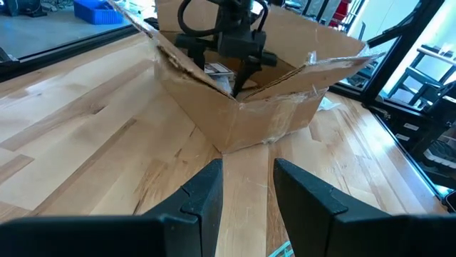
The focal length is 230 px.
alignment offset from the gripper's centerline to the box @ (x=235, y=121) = 0.4 cm left and 3.3 cm down.
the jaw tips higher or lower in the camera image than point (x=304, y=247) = Higher.
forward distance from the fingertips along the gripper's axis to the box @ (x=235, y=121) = 18.2 cm.
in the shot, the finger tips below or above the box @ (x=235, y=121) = Below.
